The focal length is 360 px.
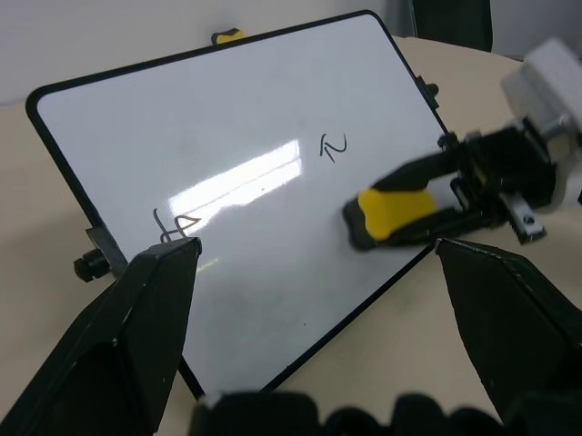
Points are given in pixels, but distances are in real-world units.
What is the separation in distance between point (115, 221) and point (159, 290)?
12.0 cm

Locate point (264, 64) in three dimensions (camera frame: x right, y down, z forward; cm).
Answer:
(-1.8, -10.5, 24.1)

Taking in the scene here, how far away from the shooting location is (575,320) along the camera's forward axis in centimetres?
6.2

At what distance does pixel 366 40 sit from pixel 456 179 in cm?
13.8

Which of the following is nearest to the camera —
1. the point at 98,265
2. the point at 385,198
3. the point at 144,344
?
the point at 144,344

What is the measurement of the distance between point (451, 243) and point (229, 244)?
12.9 cm

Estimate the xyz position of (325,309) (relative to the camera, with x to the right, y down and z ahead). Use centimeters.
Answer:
(2.1, 5.6, 22.1)

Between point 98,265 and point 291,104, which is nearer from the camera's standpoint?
point 98,265

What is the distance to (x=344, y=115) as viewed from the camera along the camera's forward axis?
0.262 meters

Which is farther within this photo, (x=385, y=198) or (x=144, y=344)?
(x=385, y=198)

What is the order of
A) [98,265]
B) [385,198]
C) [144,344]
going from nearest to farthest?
[144,344] < [98,265] < [385,198]

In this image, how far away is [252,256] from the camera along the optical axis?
0.678 ft

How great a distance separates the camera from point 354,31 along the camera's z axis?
0.285m

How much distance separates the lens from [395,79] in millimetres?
295

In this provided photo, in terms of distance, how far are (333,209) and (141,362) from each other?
186 mm

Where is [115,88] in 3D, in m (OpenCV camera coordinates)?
(-0.095, -0.070, 0.190)

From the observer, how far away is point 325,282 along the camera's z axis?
8.85 inches

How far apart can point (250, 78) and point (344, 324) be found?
6.70 inches

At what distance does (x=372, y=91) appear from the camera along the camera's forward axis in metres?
0.281

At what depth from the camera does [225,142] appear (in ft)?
0.708

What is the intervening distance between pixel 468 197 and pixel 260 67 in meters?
0.161

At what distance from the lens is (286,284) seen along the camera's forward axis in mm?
213
